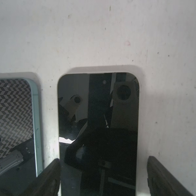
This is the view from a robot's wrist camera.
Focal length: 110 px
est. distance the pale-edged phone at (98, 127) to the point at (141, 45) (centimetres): 7.5
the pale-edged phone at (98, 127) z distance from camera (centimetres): 9.7
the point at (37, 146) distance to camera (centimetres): 10.5
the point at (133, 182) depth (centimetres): 9.1
